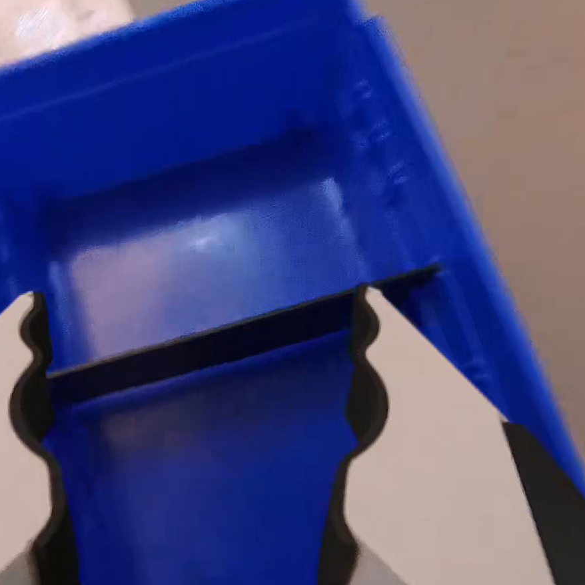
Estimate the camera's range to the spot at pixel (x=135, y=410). about 29.0 cm
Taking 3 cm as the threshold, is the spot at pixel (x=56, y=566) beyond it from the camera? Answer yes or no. yes
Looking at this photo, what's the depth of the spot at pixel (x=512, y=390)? about 21.9 cm
